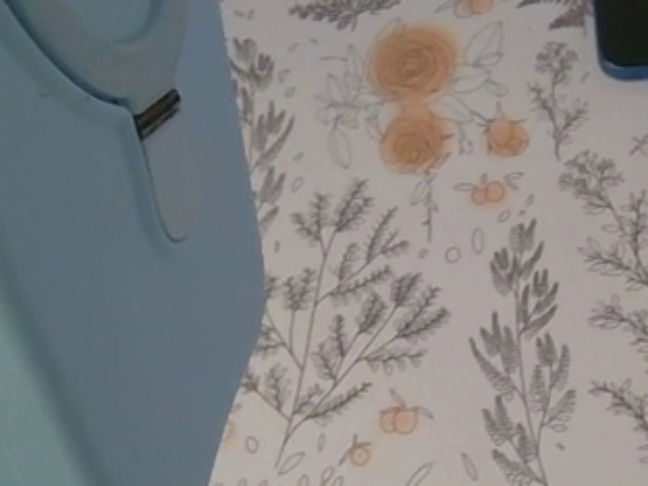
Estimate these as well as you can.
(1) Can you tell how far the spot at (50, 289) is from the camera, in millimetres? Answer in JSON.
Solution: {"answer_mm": 82}
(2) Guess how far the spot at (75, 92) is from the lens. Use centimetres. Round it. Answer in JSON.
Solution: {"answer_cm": 9}
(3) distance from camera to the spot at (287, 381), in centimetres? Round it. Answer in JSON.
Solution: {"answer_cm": 35}
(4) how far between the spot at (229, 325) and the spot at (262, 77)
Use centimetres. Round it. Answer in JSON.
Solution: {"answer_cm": 30}
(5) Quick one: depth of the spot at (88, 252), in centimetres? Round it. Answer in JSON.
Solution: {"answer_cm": 9}
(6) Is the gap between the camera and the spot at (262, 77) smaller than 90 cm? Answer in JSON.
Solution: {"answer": true}
